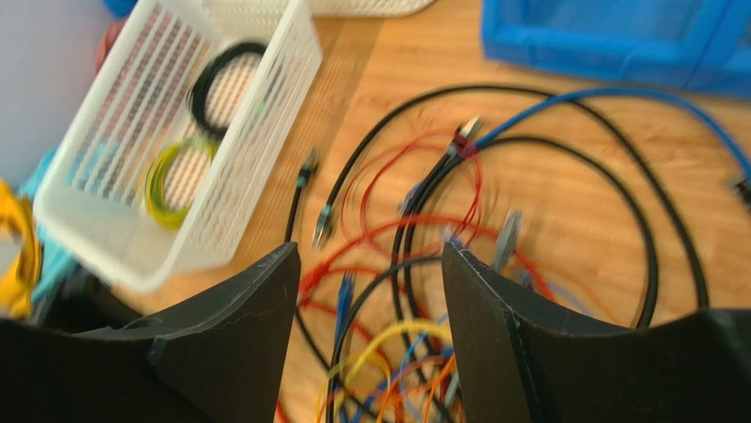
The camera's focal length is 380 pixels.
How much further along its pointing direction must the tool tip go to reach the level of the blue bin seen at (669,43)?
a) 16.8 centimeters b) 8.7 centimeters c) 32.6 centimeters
a)
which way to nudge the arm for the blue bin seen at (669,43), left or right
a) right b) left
a)
